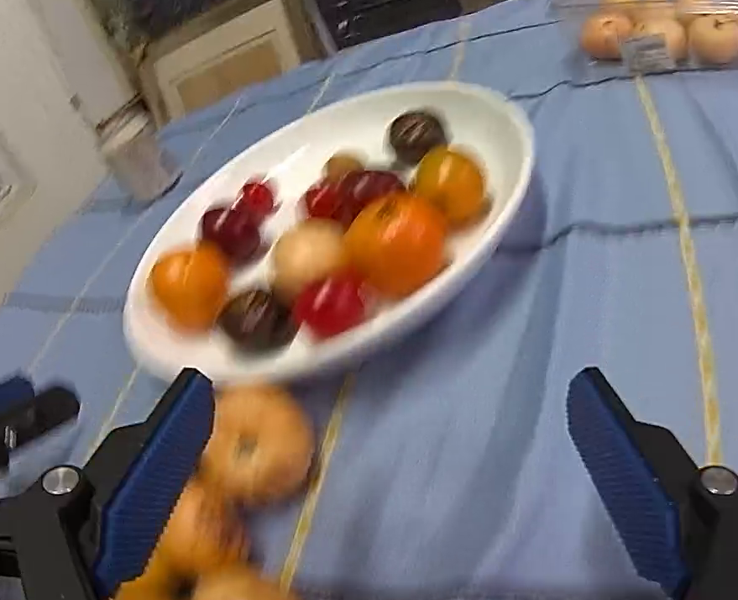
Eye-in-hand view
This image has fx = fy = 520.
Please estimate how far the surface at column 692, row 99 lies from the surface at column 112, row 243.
About 52.2 cm
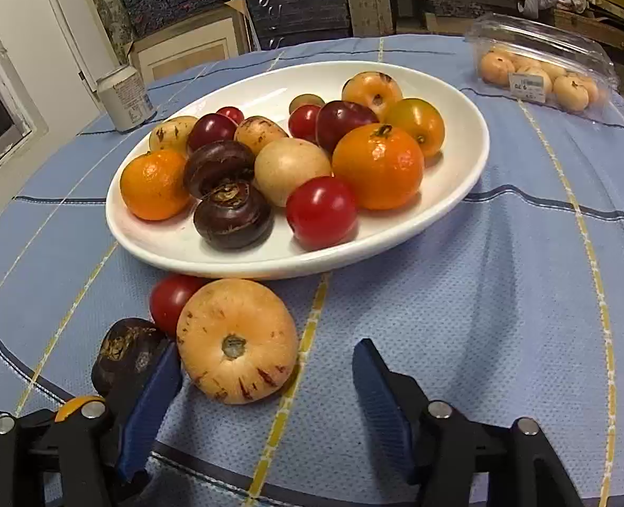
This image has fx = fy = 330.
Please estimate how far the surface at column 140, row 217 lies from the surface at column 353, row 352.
About 14.7 cm
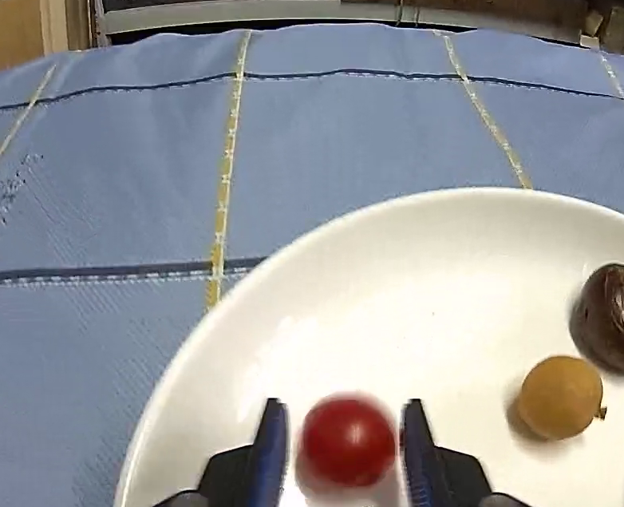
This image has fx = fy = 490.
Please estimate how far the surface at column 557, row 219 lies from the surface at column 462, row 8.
About 101.6 cm
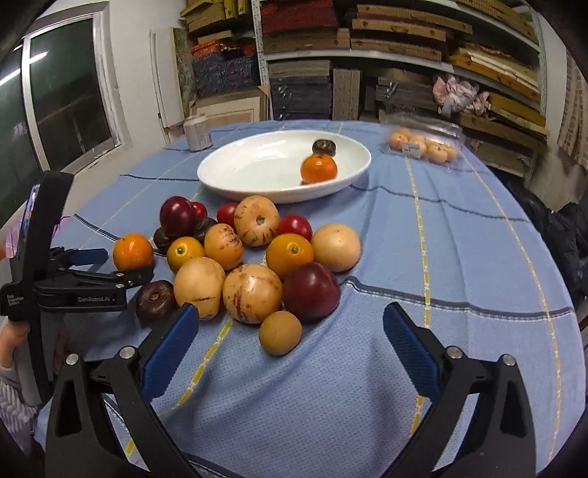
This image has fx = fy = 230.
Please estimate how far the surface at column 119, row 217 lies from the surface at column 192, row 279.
About 28.1 cm
